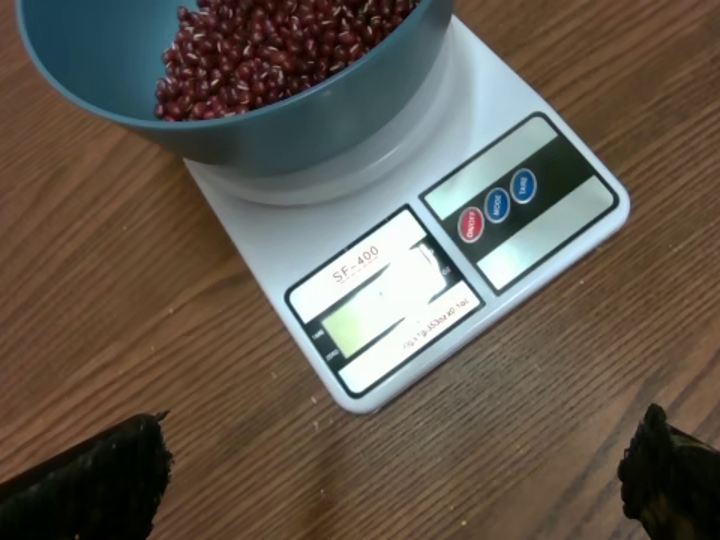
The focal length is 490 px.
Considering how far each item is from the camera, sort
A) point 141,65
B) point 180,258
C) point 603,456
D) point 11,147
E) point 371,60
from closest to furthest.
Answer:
1. point 371,60
2. point 603,456
3. point 141,65
4. point 180,258
5. point 11,147

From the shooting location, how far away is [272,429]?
218 mm

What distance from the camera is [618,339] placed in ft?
0.635

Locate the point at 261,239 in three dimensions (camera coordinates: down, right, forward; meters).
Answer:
(-0.014, -0.044, 0.225)

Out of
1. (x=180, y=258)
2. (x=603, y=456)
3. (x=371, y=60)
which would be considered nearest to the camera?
(x=371, y=60)

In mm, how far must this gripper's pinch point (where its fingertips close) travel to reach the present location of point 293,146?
112

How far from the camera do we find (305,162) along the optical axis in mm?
191

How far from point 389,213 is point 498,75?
0.275ft

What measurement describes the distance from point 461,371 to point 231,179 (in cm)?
12.9

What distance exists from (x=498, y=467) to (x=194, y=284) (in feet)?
0.547

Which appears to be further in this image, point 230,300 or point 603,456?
point 230,300

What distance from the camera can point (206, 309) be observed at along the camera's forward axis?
0.245m

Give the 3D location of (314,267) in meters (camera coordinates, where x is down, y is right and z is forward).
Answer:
(-0.001, -0.019, 0.215)

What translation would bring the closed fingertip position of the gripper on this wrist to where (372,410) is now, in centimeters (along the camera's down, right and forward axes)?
(2.3, -0.3, 10.3)

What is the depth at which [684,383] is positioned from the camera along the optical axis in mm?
183

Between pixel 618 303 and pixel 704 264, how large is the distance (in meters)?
0.040

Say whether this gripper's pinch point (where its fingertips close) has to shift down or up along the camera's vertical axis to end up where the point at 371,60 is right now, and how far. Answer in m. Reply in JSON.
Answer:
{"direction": "up", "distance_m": 0.095}

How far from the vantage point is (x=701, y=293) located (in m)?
0.191

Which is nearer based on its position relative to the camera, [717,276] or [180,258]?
[717,276]

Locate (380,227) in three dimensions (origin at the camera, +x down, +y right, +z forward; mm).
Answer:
(-19, 9, 213)

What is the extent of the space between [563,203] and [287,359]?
0.141 meters

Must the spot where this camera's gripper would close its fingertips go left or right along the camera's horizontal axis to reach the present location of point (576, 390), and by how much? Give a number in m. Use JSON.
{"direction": "right", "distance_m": 0.081}

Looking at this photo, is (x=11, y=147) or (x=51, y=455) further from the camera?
(x=11, y=147)

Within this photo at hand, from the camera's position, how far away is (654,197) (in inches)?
8.20

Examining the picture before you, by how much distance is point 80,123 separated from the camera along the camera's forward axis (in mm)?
305

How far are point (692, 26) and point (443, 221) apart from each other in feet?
0.551

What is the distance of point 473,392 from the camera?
0.202 meters
